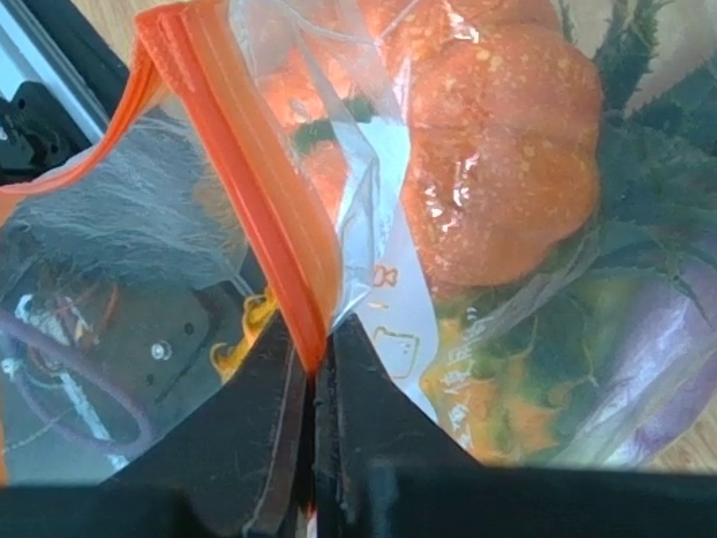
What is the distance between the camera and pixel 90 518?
0.033 metres

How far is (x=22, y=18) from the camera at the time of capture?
52.4cm

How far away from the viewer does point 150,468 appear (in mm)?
81

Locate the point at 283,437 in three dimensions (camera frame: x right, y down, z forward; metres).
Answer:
(-0.008, 0.017, 0.089)

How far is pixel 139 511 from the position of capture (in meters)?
0.035

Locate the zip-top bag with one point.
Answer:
[127, 250]

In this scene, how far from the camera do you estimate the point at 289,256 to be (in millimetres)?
88

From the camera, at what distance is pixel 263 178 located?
3.50 inches

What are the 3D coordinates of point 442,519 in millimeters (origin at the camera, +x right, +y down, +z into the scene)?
(3, 10, 34)

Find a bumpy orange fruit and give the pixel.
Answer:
(493, 147)

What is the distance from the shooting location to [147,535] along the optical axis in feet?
0.117

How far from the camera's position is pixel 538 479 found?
3.5 centimetres
